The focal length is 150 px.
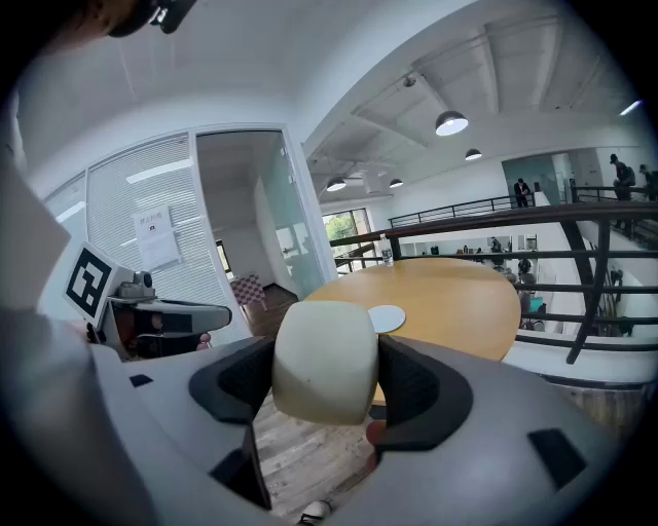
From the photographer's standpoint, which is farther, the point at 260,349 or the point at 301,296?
the point at 301,296

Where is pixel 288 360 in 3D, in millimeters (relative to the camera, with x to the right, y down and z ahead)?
(-20, 50, 69)

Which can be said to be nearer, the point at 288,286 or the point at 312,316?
the point at 312,316

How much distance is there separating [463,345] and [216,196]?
4892mm

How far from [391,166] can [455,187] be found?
108.25 inches

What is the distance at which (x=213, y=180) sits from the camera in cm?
303.3

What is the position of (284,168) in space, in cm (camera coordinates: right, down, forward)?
(-49.2, -102.1, 156.4)

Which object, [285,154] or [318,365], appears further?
[285,154]

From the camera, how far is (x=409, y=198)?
606.0cm

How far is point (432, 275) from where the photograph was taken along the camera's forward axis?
0.68 m

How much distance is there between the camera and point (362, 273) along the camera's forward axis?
1.05m

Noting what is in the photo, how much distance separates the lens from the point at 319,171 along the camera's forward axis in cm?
472.0

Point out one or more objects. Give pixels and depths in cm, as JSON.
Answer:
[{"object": "white disc", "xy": [388, 320], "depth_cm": 48.8}, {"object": "round wooden table", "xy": [463, 299], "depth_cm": 43.2}, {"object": "cream rounded block", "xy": [324, 361], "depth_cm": 6.6}]

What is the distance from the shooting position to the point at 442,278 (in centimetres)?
61.3

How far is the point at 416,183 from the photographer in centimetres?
555.5

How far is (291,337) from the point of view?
7.6cm

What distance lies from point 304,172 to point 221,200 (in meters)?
3.30

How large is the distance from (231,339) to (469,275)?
1708mm
